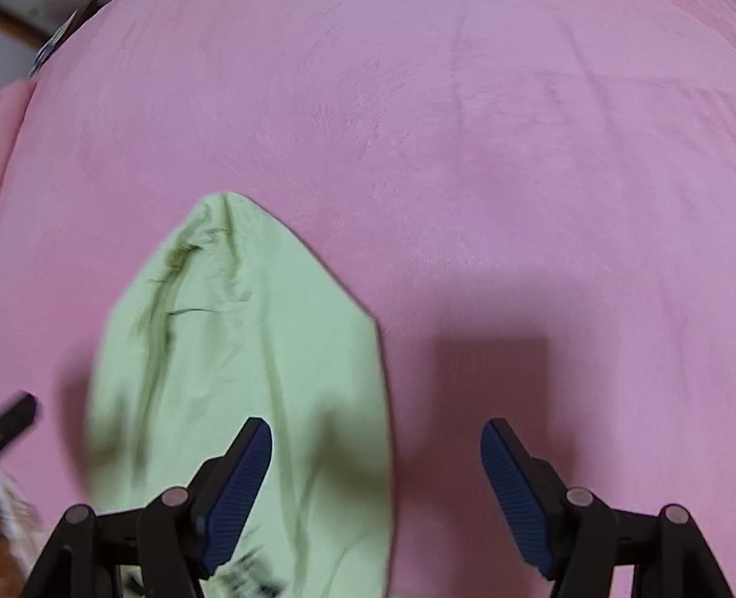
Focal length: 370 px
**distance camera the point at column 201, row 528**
approx. 2.3 inches

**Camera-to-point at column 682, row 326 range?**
approx. 4.8 inches

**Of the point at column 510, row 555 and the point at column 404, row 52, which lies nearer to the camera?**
the point at column 510, row 555

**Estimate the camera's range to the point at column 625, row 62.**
approx. 5.7 inches

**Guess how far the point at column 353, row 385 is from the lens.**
approx. 6.7 inches

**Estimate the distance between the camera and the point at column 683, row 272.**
approx. 5.0 inches

